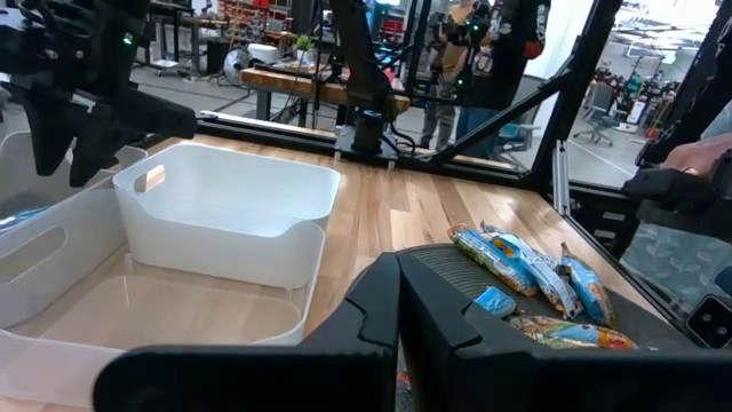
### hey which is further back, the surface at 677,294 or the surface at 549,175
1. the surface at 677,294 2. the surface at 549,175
1

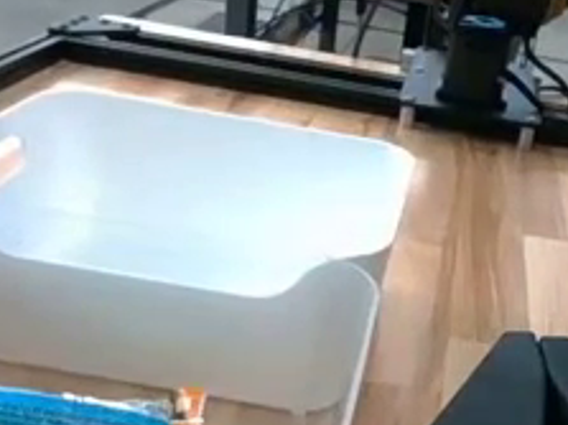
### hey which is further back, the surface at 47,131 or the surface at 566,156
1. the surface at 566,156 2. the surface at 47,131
1

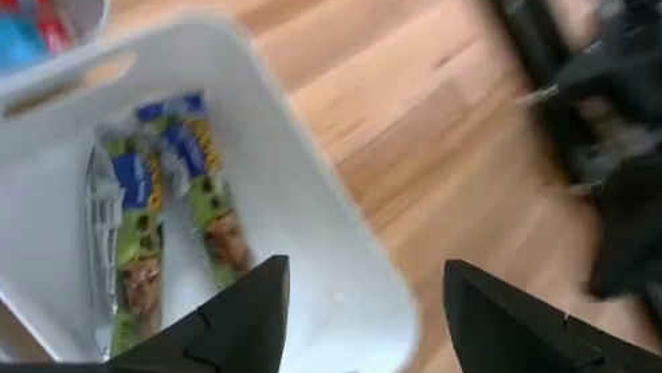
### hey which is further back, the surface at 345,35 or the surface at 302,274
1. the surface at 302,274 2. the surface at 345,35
2

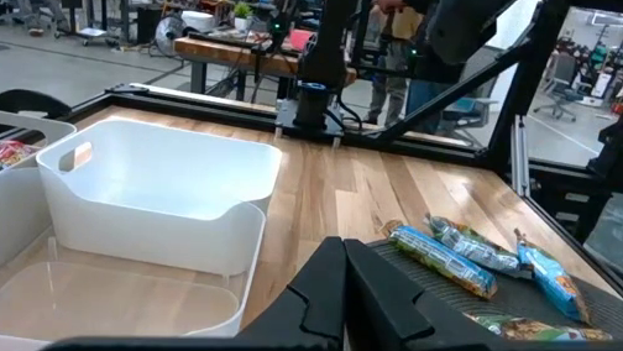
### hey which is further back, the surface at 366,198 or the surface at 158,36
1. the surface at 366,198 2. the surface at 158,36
2

